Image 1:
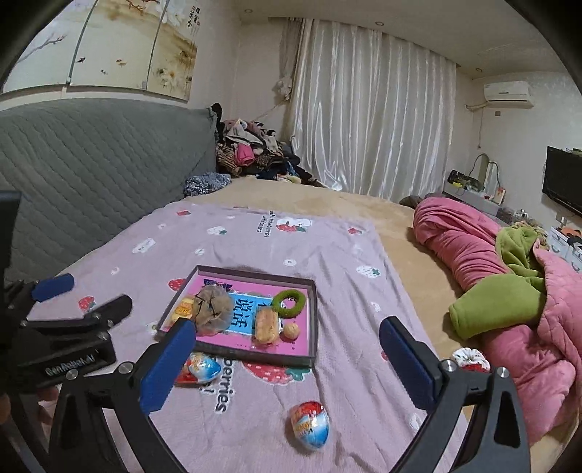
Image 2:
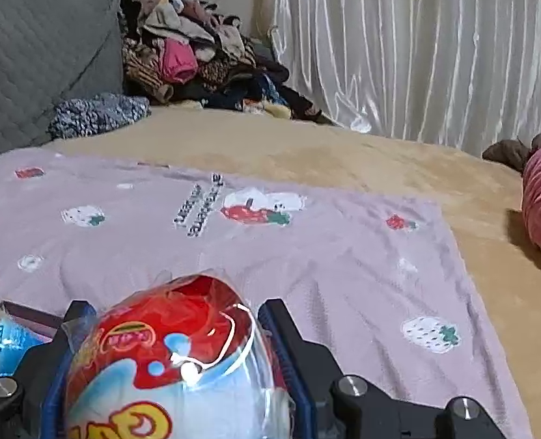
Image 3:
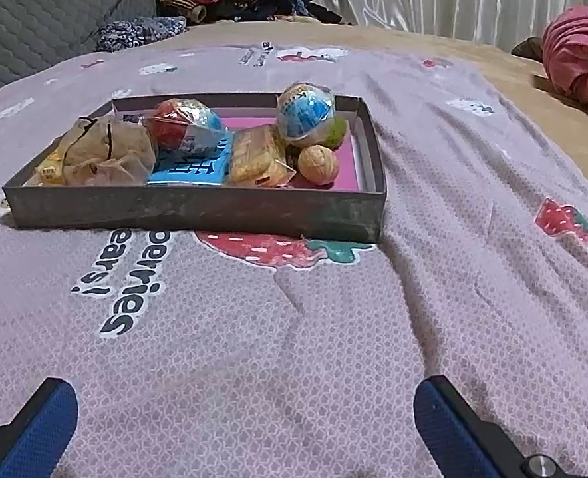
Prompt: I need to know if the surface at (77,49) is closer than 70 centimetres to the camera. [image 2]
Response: No.

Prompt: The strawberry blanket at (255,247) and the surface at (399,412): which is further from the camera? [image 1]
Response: The strawberry blanket at (255,247) is more distant.

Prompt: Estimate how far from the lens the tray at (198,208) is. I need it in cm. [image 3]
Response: Somewhere near 27.3 centimetres.

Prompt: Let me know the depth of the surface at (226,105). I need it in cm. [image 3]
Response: Somewhere near 46.0 centimetres.

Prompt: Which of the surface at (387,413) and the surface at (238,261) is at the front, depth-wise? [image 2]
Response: It looks like the surface at (387,413) is nearer.

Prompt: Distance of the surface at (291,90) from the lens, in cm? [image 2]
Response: Roughly 207.9 centimetres from the viewpoint.

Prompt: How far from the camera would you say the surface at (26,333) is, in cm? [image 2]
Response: 18.1 centimetres.

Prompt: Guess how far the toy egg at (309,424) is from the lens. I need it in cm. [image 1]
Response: 21.9 centimetres, roughly.

